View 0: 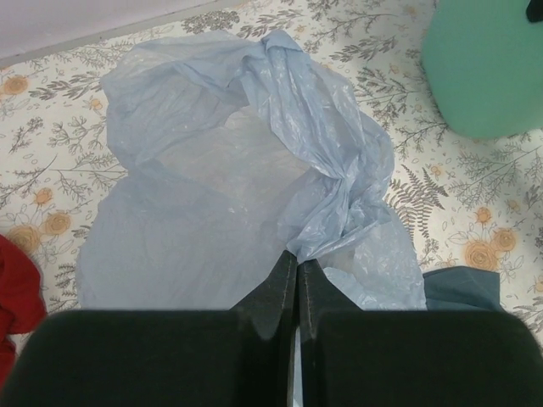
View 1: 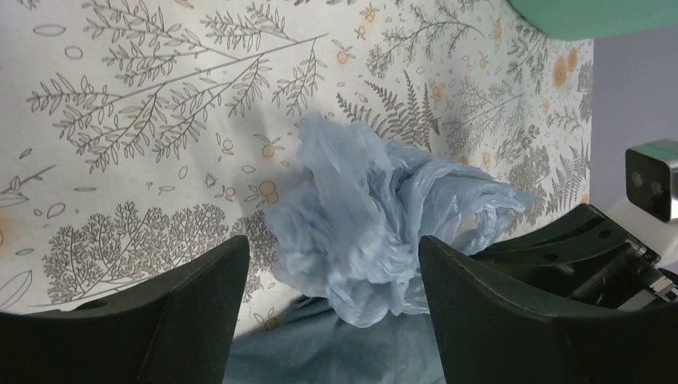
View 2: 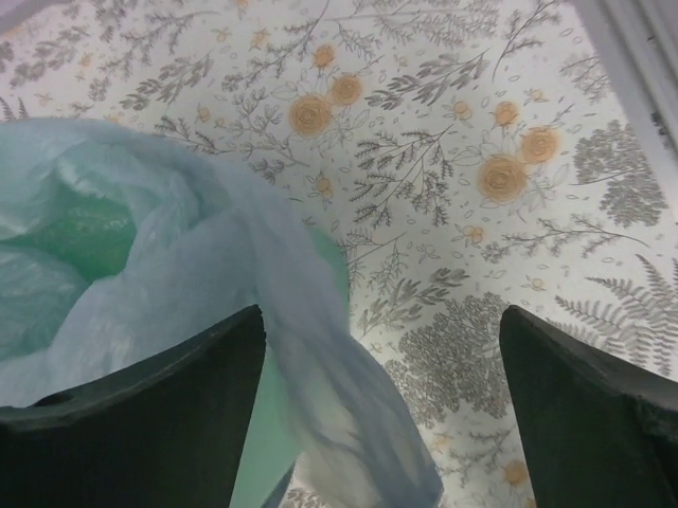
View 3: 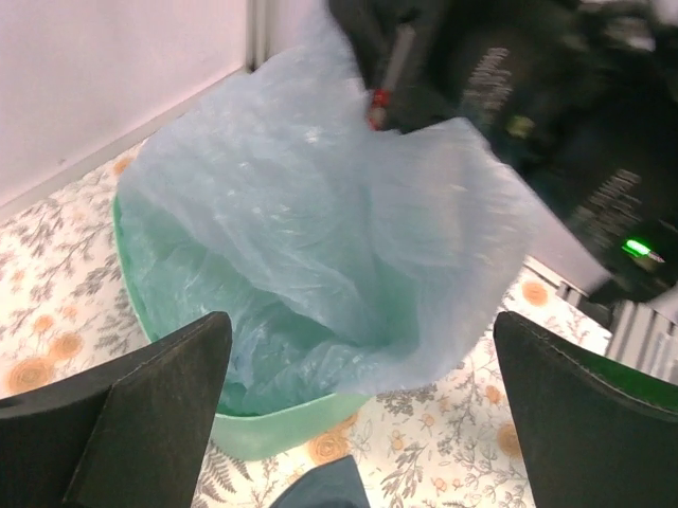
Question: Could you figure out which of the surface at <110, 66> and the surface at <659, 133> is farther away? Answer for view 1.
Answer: the surface at <659, 133>

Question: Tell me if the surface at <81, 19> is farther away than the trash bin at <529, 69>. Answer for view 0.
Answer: yep

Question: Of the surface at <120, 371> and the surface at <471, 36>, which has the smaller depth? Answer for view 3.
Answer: the surface at <120, 371>

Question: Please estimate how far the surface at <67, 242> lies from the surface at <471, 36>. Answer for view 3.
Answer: 56.2 cm

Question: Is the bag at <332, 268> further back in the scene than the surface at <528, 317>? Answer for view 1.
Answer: yep

